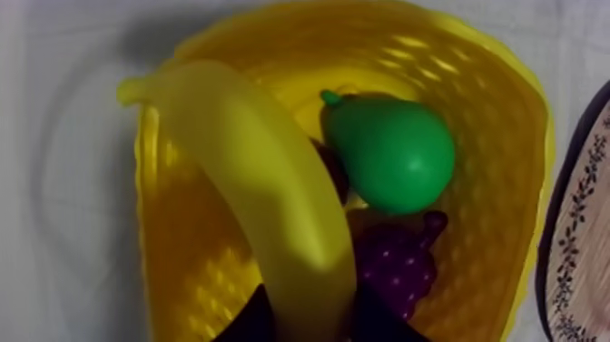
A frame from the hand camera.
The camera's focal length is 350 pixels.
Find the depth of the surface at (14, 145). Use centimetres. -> approximately 28.6 cm
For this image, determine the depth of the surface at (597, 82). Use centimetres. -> approximately 21.5 cm
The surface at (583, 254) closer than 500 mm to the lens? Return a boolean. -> true
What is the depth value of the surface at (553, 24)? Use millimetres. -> approximately 216 mm
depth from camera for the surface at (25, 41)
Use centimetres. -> approximately 26.1 cm
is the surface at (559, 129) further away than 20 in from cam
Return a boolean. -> false
